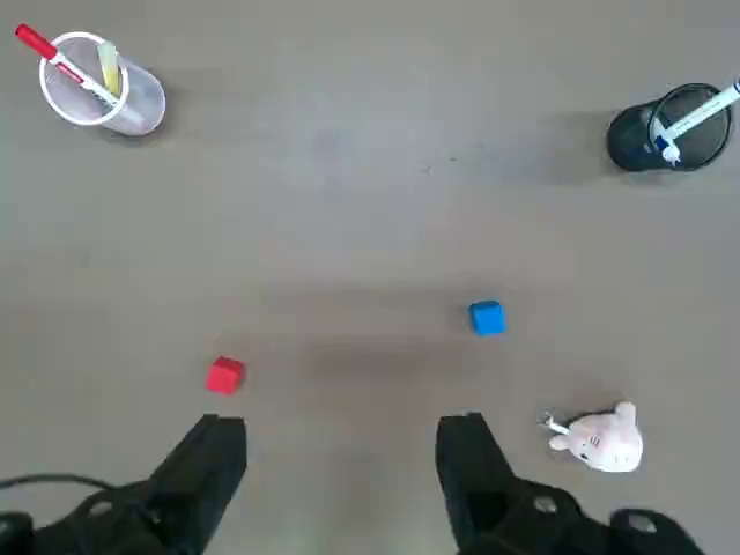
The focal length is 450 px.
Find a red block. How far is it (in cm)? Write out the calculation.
Location: (227, 372)
Edges: (220, 392), (232, 358)
Size in pixels = sqrt((232 - 220)^2 + (392 - 358)^2) = 36 px
Real size: about 4.6 cm
Depth = focal length * real size / size in pixels = 450 * 4.6 / 36 = 57.5 cm
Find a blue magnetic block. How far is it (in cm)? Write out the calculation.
Location: (487, 312)
Edges: (484, 301), (490, 334)
Size in pixels = sqrt((490 - 484)^2 + (334 - 301)^2) = 34 px
Real size: about 4.3 cm
Depth = focal length * real size / size in pixels = 450 * 4.3 / 34 = 56.9 cm
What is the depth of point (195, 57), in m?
0.542
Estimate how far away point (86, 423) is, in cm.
62.4
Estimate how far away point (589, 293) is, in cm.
60.1
